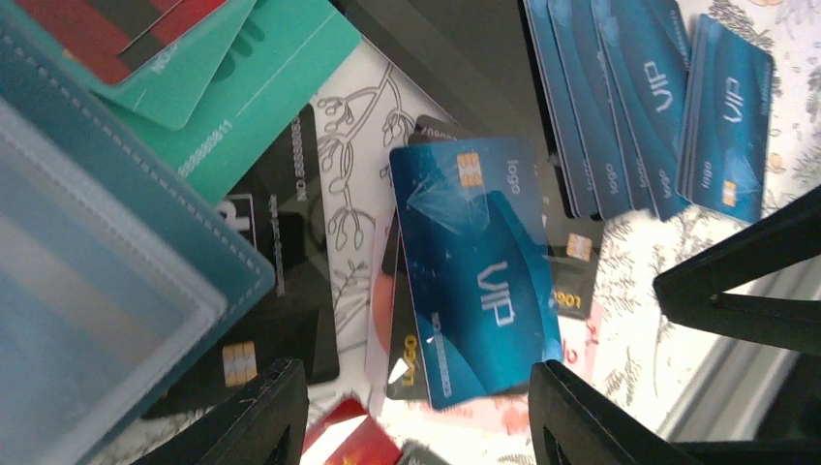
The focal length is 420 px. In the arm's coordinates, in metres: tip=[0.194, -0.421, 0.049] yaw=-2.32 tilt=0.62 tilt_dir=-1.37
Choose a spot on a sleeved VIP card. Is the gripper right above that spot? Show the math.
Sleeved VIP card: pixel (728, 130)
Going straight down, the gripper lands at: (373, 349)
Gap right in the picture ≈ 0.167 m
Gap up in the picture ≈ 0.085 m
Picture right, in the arm's axes = (cos(yaw), sin(yaw)) = (cos(-2.32), sin(-2.32)) = (-0.681, -0.732)
Picture up, in the arm's axes = (-sin(yaw), cos(yaw)) = (0.732, -0.681)
Move = gap right × picture right + gap up × picture up = 0.167 × (-0.681, -0.732) + 0.085 × (0.732, -0.681) = (-0.052, -0.180) m
Target = tip + move = (0.194, -0.421) + (-0.052, -0.180) = (0.142, -0.601) m
Distance to move = √((-0.052)² + (-0.180)²) = 0.187 m
Lined up (within 0.02 m)? 0.187 ≥ 0.02, so no
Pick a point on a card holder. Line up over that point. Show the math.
Card holder: pixel (132, 275)
Going straight down, the gripper lands at: (373, 349)
Gap right in the picture ≈ -0.061 m
Gap up in the picture ≈ 0.025 m
Picture right, in the arm's axes = (cos(yaw), sin(yaw)) = (cos(-2.32), sin(-2.32)) = (-0.681, -0.732)
Picture up, in the arm's axes = (-sin(yaw), cos(yaw)) = (0.732, -0.681)
Move = gap right × picture right + gap up × picture up = -0.061 × (-0.681, -0.732) + 0.025 × (0.732, -0.681) = (0.060, 0.028) m
Target = tip + move = (0.194, -0.421) + (0.060, 0.028) = (0.254, -0.393) m
Distance to move = √(0.060² + 0.028²) = 0.066 m
Already lined up (within 0.02 m)? 0.066 ≥ 0.02, so no
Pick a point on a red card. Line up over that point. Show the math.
Red card: pixel (346, 440)
Going straight down, the gripper lands at: (373, 349)
Gap right in the picture ≈ -0.008 m
Gap up in the picture ≈ -0.027 m
Picture right, in the arm's axes = (cos(yaw), sin(yaw)) = (cos(-2.32), sin(-2.32)) = (-0.681, -0.732)
Picture up, in the arm's axes = (-sin(yaw), cos(yaw)) = (0.732, -0.681)
Move = gap right × picture right + gap up × picture up = -0.008 × (-0.681, -0.732) + (-0.027) × (0.732, -0.681) = (-0.014, 0.024) m
Target = tip + move = (0.194, -0.421) + (-0.014, 0.024) = (0.180, -0.397) m
Distance to move = √((-0.014)² + 0.024²) = 0.028 m
Already lined up (within 0.02 m)? 0.028 ≥ 0.02, so no
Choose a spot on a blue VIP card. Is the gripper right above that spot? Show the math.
Blue VIP card: pixel (466, 183)
Going straight down, the gripper lands at: (373, 349)
Gap right in the picture ≈ 0.032 m
Gap up in the picture ≈ 0.053 m
Picture right, in the arm's axes = (cos(yaw), sin(yaw)) = (cos(-2.32), sin(-2.32)) = (-0.681, -0.732)
Picture up, in the arm's axes = (-sin(yaw), cos(yaw)) = (0.732, -0.681)
Move = gap right × picture right + gap up × picture up = 0.032 × (-0.681, -0.732) + 0.053 × (0.732, -0.681) = (0.017, -0.060) m
Target = tip + move = (0.194, -0.421) + (0.017, -0.060) = (0.211, -0.481) m
Distance to move = √(0.017² + (-0.060)²) = 0.062 m
Lined up (within 0.02 m)? 0.062 ≥ 0.02, so no
